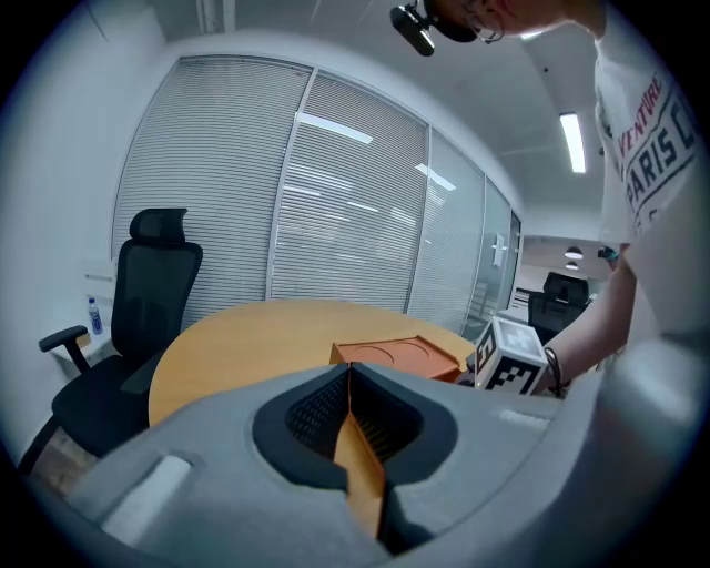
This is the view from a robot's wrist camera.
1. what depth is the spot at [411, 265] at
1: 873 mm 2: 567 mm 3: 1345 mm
3: 1345 mm
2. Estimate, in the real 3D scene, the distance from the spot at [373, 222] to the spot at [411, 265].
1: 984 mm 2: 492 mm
2: 492 mm
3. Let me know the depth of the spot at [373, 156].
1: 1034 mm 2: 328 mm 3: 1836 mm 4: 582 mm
1: 1034 mm
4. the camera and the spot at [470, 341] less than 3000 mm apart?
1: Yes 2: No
1: Yes
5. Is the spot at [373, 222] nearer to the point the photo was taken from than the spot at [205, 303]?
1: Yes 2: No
2: No
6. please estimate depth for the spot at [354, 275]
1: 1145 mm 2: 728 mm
1: 1145 mm
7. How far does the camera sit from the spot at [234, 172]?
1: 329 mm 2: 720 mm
2: 720 mm
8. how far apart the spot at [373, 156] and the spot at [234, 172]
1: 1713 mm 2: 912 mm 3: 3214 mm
2: 912 mm
